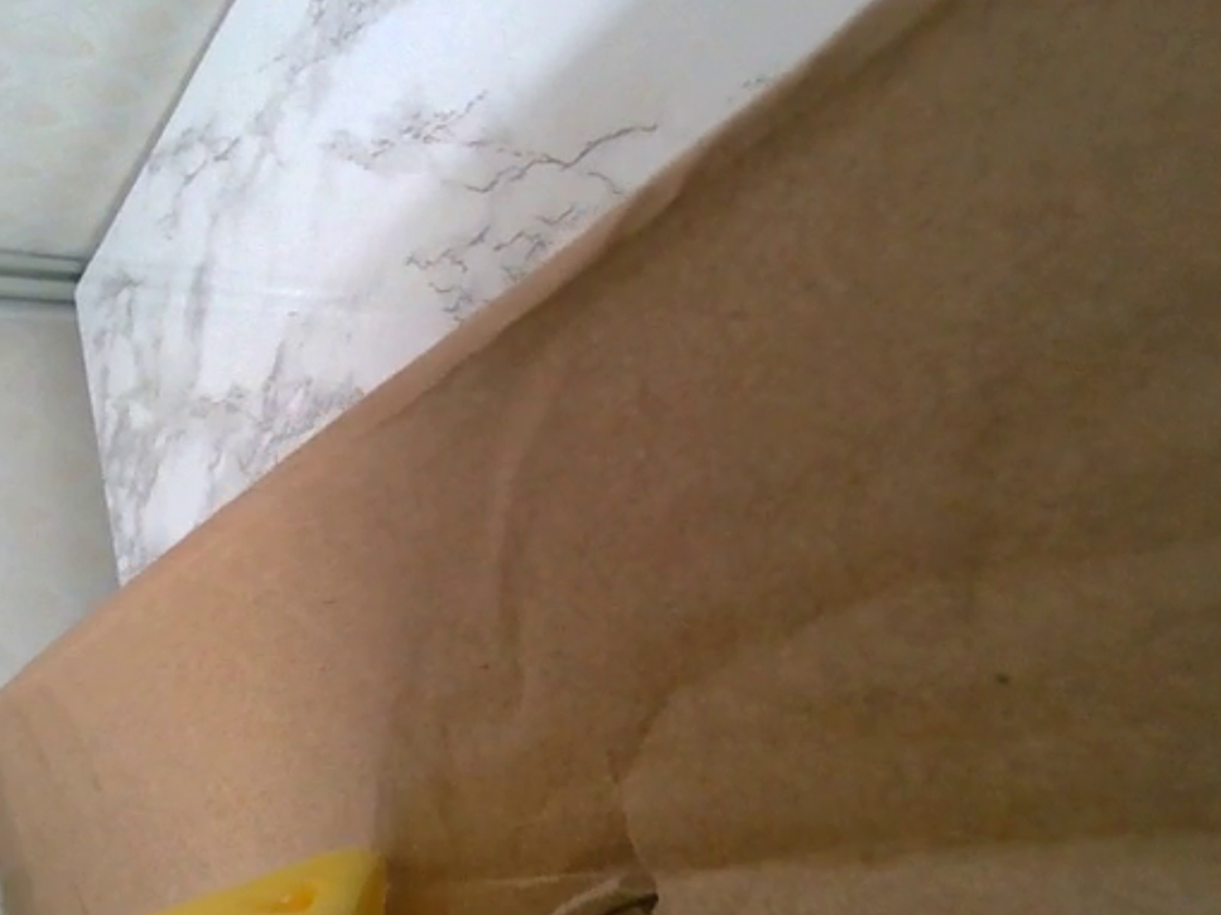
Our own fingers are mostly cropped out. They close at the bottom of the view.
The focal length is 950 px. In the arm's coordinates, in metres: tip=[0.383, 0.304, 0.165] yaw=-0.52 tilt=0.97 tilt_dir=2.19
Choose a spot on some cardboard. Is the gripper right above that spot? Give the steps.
Cardboard: at (769, 600)
Where the gripper would land: (484, 901)
Offset right in the picture ≈ 0.033 m
Offset up in the picture ≈ 0.034 m
Picture right, in the arm's axes = (cos(yaw), sin(yaw)) = (cos(-0.52), sin(-0.52)) = (0.868, -0.497)
Picture up, in the arm's axes = (-sin(yaw), cos(yaw)) = (0.497, 0.868)
Move = offset right × picture right + offset up × picture up = 0.033 × (0.868, -0.497) + 0.034 × (0.497, 0.868) = (0.046, 0.013) m
New position = tip + move = (0.383, 0.304) + (0.046, 0.013) = (0.429, 0.317) m
Length of the move = √(0.046² + 0.013²) = 0.048 m
Lined up (within 0.02 m)? 0.048 ≥ 0.02, so no
